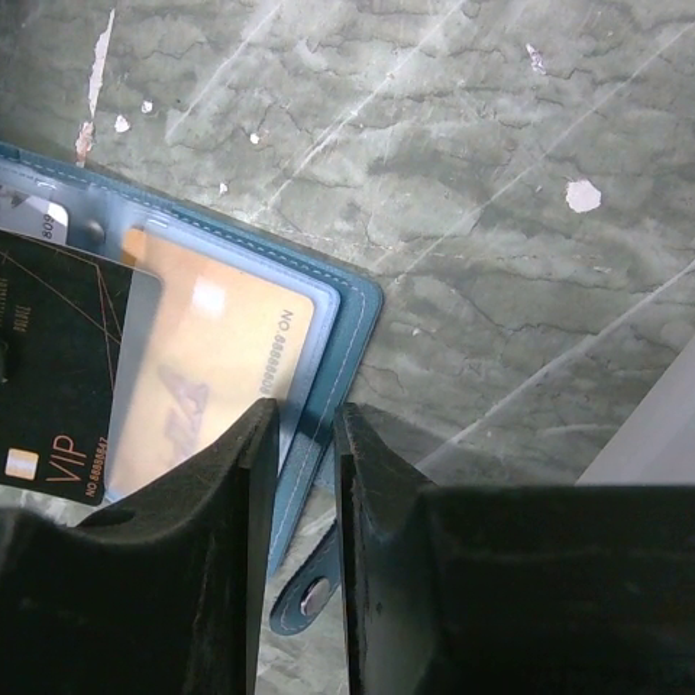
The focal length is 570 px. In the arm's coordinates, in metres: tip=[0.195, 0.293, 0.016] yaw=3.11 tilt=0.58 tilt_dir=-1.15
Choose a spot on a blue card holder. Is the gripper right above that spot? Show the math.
Blue card holder: at (103, 206)
Spot straight below the gripper: (316, 407)
Error right in the image ≈ -0.057 m
Error up in the image ≈ 0.050 m
Image right, in the arm's axes = (cos(yaw), sin(yaw)) = (cos(3.11), sin(3.11)) = (-1.000, 0.032)
Image up, in the arm's axes = (-sin(yaw), cos(yaw)) = (-0.032, -1.000)
Move = error right · image right + error up · image up = -0.057 · (-1.000, 0.032) + 0.050 · (-0.032, -1.000) = (0.055, -0.052) m
New position = tip + move = (0.195, 0.293) + (0.055, -0.052) = (0.250, 0.241) m
Distance to move = √(0.055² + (-0.052)²) = 0.076 m
Lined up (within 0.02 m)? 0.076 ≥ 0.02, so no
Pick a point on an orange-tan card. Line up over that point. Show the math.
Orange-tan card: at (228, 332)
Spot straight below the gripper: (316, 407)
Error right in the image ≈ -0.024 m
Error up in the image ≈ 0.019 m
Image right, in the arm's axes = (cos(yaw), sin(yaw)) = (cos(3.11), sin(3.11)) = (-1.000, 0.032)
Image up, in the arm's axes = (-sin(yaw), cos(yaw)) = (-0.032, -1.000)
Move = error right · image right + error up · image up = -0.024 · (-1.000, 0.032) + 0.019 · (-0.032, -1.000) = (0.023, -0.020) m
New position = tip + move = (0.195, 0.293) + (0.023, -0.020) = (0.218, 0.273) m
Distance to move = √(0.023² + (-0.020)²) = 0.030 m
Lined up to begin with (within 0.02 m)? 0.030 ≥ 0.02, so no
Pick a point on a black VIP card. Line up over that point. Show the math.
Black VIP card: at (32, 433)
Spot straight below the gripper: (316, 407)
Error right in the image ≈ -0.084 m
Error up in the image ≈ -0.015 m
Image right, in the arm's axes = (cos(yaw), sin(yaw)) = (cos(3.11), sin(3.11)) = (-1.000, 0.032)
Image up, in the arm's axes = (-sin(yaw), cos(yaw)) = (-0.032, -1.000)
Move = error right · image right + error up · image up = -0.084 · (-1.000, 0.032) + (-0.015) · (-0.032, -1.000) = (0.084, 0.012) m
New position = tip + move = (0.195, 0.293) + (0.084, 0.012) = (0.279, 0.305) m
Distance to move = √(0.084² + 0.012²) = 0.085 m
Lined up to begin with (within 0.02 m)? 0.085 ≥ 0.02, so no
